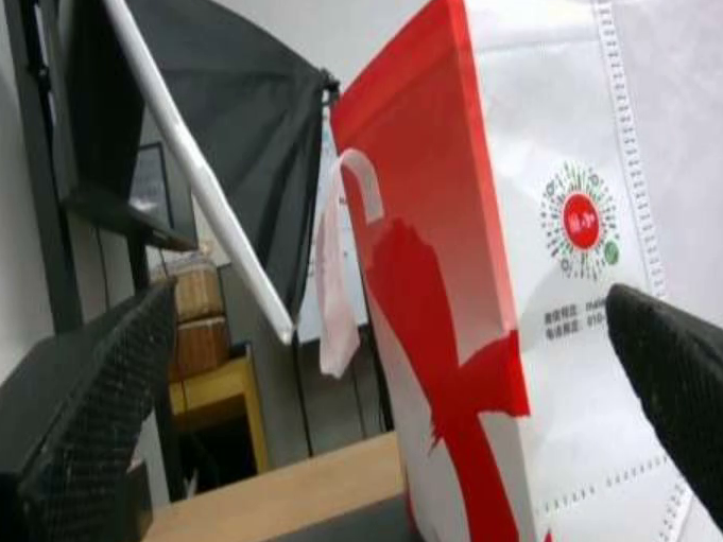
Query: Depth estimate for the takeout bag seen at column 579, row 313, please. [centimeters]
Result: Roughly 29.6 cm.
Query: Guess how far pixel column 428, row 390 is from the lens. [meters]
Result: Roughly 0.375 m.
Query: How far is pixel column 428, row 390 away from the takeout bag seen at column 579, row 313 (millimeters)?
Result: Roughly 118 mm.
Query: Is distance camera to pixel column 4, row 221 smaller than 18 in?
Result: No.
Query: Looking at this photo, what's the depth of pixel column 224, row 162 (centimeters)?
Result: Roughly 118.2 cm.
